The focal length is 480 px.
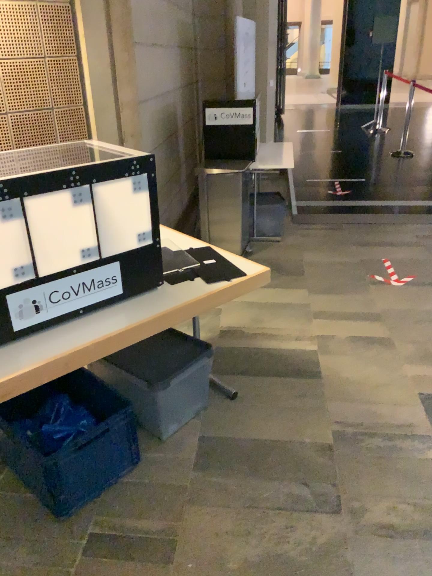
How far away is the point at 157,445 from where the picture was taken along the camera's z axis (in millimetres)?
2131

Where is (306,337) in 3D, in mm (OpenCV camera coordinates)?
(551, 338, 2902)

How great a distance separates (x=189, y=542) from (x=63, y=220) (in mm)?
1194

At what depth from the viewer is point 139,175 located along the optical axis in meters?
1.66

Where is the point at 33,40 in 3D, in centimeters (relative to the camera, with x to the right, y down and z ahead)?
(-91, -122, 242)

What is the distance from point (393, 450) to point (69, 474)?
1337 mm

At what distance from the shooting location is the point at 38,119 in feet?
8.32

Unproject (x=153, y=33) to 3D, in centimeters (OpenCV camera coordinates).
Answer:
(-53, -212, 410)

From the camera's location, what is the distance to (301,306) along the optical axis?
325 centimetres

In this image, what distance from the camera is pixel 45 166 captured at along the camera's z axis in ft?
5.02

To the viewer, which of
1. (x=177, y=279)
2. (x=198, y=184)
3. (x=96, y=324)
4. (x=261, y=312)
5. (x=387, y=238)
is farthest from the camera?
(x=387, y=238)

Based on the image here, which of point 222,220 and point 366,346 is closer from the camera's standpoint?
point 366,346

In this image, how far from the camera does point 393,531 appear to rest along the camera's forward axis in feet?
5.64

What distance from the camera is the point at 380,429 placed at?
2.17 metres

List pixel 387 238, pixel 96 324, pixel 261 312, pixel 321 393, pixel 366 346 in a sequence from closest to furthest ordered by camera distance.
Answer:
pixel 96 324 < pixel 321 393 < pixel 366 346 < pixel 261 312 < pixel 387 238

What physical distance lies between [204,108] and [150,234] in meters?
2.66

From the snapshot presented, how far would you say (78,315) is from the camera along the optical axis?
1713mm

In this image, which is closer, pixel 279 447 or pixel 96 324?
pixel 96 324

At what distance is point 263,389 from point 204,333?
631 mm

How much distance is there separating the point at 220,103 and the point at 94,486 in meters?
3.34

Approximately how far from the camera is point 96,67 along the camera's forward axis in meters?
2.70

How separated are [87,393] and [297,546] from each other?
109 centimetres

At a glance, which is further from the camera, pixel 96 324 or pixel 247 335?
pixel 247 335
